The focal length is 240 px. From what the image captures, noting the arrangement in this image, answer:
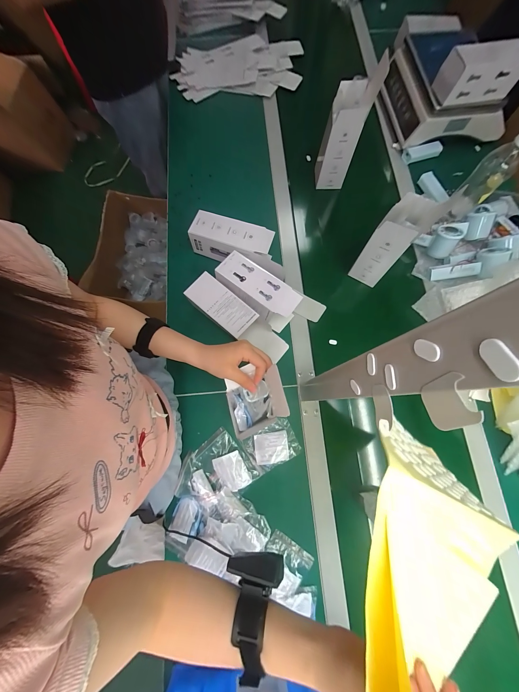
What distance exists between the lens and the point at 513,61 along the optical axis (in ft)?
1.809

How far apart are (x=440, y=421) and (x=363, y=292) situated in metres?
0.808

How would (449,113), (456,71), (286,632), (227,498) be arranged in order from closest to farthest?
(286,632) → (227,498) → (456,71) → (449,113)

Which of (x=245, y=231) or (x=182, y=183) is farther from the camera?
(x=182, y=183)

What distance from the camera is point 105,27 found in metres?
0.585

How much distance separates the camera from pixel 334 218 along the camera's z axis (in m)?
0.991

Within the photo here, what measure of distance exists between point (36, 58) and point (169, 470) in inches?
84.30

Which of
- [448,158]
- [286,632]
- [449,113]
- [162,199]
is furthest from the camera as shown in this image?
[162,199]

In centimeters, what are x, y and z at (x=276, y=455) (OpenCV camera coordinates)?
(3.5, 22.6, 49.4)

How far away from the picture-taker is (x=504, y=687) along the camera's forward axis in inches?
29.43

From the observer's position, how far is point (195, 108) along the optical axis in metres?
0.737

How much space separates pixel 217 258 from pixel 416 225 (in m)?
0.424

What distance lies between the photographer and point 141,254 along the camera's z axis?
1229 millimetres

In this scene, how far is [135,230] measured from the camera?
48.83 inches

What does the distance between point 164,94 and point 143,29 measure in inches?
4.95

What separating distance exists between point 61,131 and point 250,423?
2.045 metres

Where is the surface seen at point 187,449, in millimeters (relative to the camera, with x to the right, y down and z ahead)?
(-150, 215, 499)

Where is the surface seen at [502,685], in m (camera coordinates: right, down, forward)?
(0.761, 1.065, 0.751)

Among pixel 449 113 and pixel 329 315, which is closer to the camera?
pixel 449 113

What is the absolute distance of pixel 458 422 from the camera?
0.118 metres

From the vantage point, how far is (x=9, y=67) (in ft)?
3.898

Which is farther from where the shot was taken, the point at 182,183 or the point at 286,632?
the point at 182,183

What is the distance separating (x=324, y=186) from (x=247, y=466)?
0.745m
